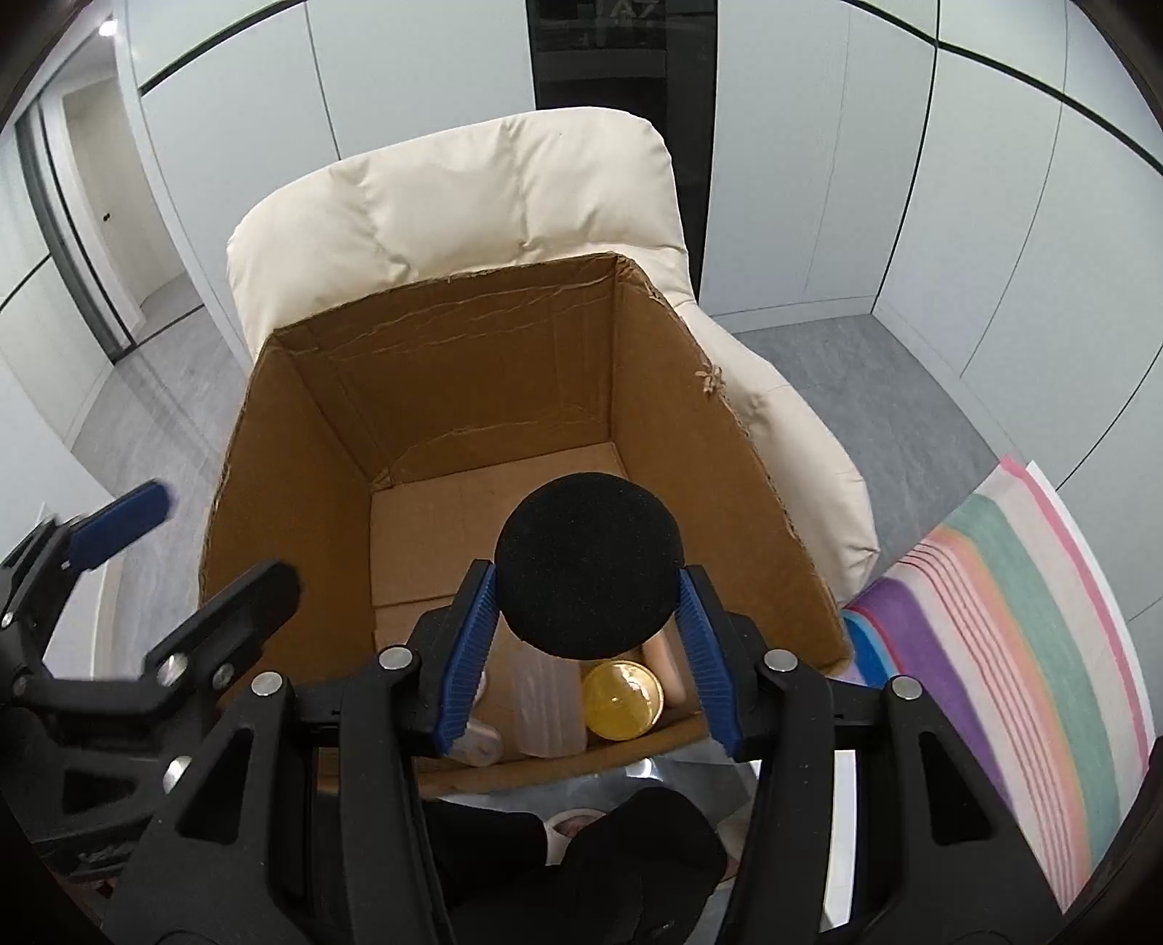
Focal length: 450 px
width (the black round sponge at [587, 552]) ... 51 mm.
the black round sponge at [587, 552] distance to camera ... 119 mm.
